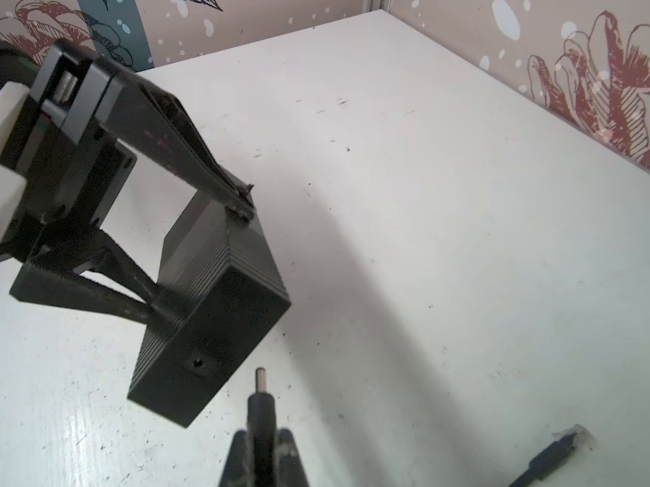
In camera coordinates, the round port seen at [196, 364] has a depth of 5 in.
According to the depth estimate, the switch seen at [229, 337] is 5 in from the camera.
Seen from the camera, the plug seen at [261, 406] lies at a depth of 4 in.
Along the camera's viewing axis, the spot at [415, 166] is 17 in out.
